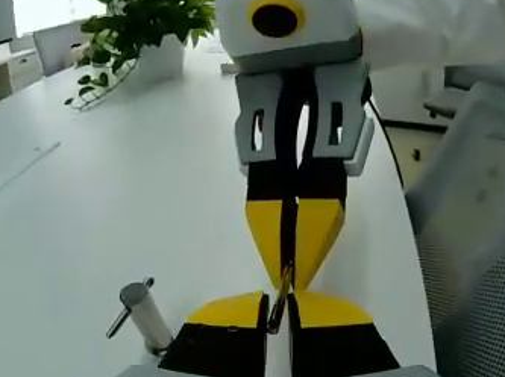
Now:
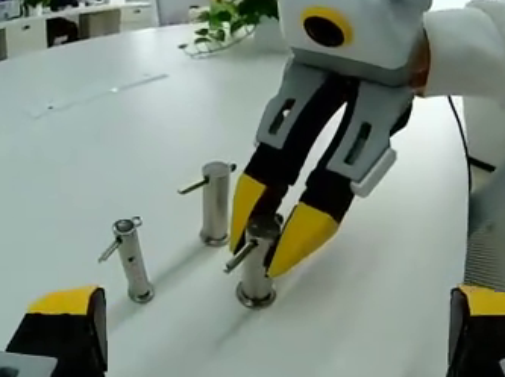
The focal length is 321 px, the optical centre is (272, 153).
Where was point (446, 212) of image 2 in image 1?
[388, 225]
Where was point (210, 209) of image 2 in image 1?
[146, 327]
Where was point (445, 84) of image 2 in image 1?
moved
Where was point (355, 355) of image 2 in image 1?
out of view
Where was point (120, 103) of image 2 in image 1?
[20, 194]
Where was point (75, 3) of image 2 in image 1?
out of view
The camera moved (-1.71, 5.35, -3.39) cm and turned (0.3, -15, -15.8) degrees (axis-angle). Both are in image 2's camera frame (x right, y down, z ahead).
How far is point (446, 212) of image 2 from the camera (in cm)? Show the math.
Match in image 1: (388, 225)
Lens distortion: too large to triangulate
Estimated depth ≈ 31.2 cm
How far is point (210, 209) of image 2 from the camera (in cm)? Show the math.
Match in image 1: (146, 327)
Lens distortion: too large to triangulate
Estimated depth ≈ 22.8 cm
